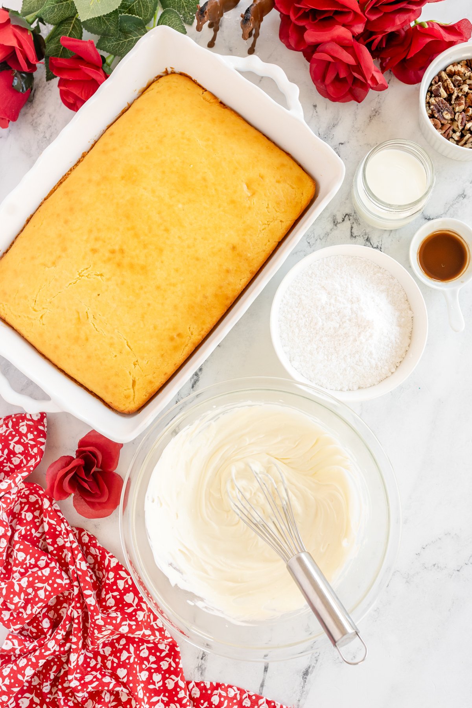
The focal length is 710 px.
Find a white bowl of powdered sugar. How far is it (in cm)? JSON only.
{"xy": [349, 323], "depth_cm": 74.2}
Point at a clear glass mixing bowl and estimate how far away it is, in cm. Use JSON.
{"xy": [289, 624], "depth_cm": 72.4}
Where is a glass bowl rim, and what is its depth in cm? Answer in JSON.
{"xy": [382, 471], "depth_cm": 71.6}
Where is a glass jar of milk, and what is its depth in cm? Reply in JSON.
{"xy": [393, 184], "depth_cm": 76.6}
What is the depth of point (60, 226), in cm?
72.1
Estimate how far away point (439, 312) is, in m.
0.795
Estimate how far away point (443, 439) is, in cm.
80.1
